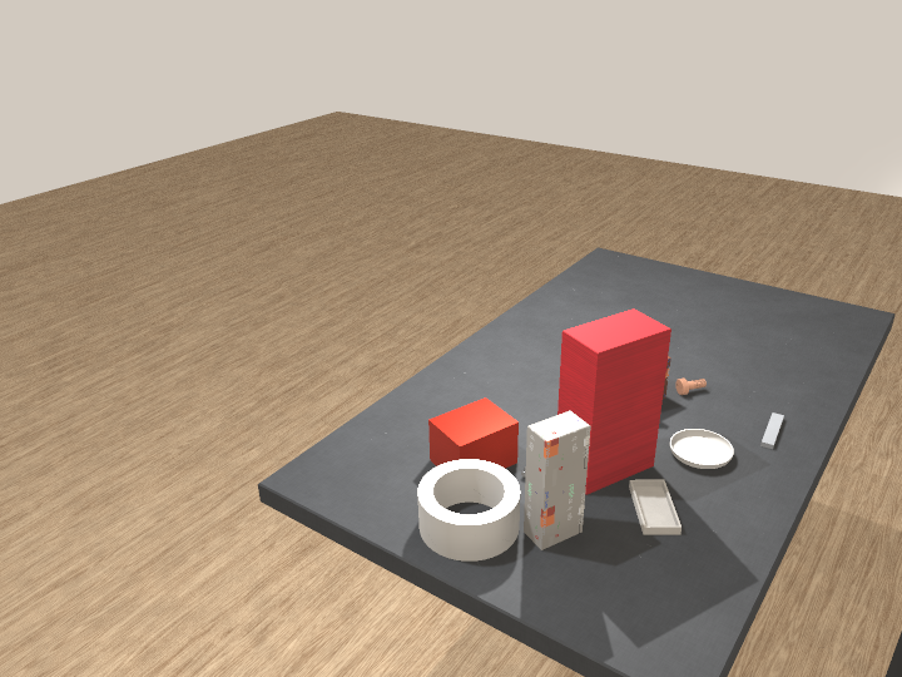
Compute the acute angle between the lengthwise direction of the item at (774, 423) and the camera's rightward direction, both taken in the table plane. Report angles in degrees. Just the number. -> 60
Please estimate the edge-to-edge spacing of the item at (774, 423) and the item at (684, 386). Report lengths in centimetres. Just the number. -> 9.3
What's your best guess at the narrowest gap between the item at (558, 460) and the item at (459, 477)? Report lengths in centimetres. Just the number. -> 0.5
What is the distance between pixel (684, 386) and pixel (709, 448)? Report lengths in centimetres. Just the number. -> 12.0
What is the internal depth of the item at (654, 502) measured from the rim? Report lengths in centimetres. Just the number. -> 0.8
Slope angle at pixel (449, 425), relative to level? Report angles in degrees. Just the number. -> 1
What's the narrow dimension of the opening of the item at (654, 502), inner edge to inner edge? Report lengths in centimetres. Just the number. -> 3.5
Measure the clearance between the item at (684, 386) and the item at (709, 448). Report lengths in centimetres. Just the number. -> 8.8
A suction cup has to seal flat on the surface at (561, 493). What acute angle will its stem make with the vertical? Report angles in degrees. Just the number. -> 90
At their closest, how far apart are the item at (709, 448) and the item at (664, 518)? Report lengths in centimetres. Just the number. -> 4.9
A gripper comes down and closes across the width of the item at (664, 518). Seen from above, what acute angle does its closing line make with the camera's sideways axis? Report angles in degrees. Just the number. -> 1
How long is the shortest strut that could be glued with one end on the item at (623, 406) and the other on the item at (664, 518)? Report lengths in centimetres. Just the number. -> 1.4
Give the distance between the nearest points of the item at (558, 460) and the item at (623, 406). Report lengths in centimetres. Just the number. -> 4.4
